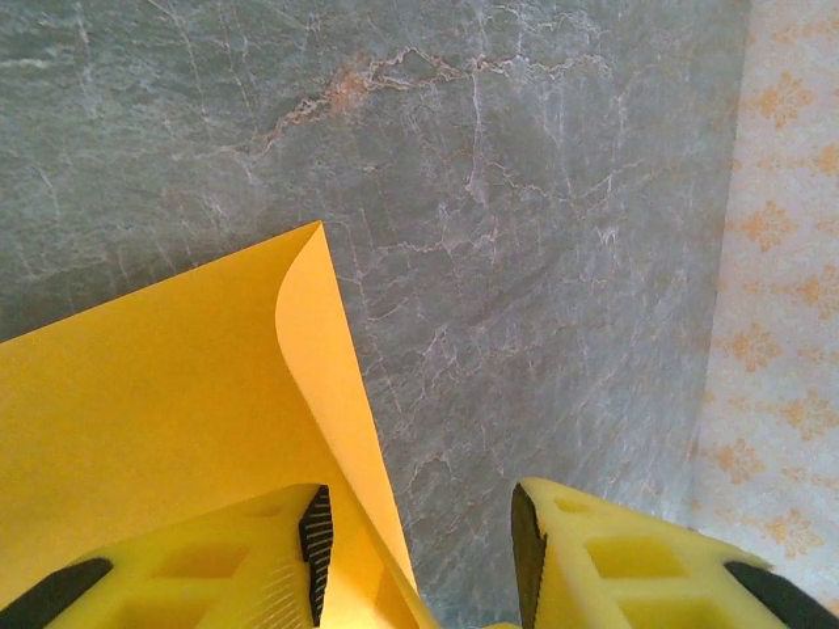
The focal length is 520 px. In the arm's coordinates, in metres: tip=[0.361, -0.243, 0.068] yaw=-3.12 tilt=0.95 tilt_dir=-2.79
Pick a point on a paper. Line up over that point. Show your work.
Paper: pixel (205, 392)
Spot straight below the gripper: (269, 444)
Gap right in the picture: about -0.013 m
Gap up in the picture: about 0.016 m
Picture right, in the arm's axes = (cos(yaw), sin(yaw)) = (cos(-3.12), sin(-3.12)) = (-1.000, -0.022)
Picture up, in the arm's axes = (-sin(yaw), cos(yaw)) = (0.022, -1.000)
Move = gap right * picture right + gap up * picture up = -0.013 * (-1.000, -0.022) + 0.016 * (0.022, -1.000) = (0.013, -0.016) m
Target = tip + move = (0.361, -0.243) + (0.013, -0.016) = (0.374, -0.259) m
Length of the move = sqrt(0.013^2 + (-0.016)^2) = 0.021 m
Lined up before the move (within 0.02 m)? 0.021 >= 0.02, so no
